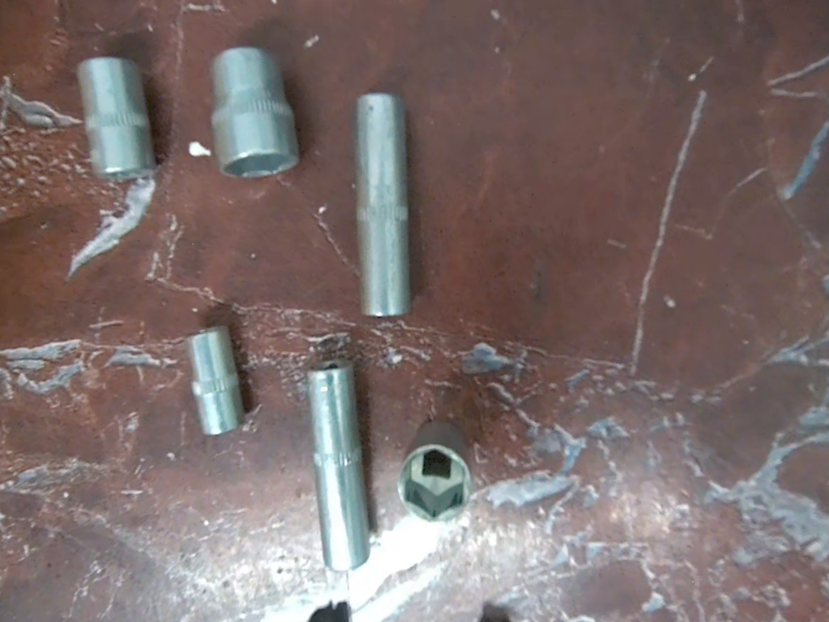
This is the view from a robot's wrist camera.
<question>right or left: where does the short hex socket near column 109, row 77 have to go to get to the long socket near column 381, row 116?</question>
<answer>Right.</answer>
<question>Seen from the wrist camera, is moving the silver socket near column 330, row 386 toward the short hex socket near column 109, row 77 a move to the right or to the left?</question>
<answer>Left.</answer>
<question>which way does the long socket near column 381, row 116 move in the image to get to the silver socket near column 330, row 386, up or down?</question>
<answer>Down.</answer>
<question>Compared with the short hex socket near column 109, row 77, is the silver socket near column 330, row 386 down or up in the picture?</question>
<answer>Down.</answer>
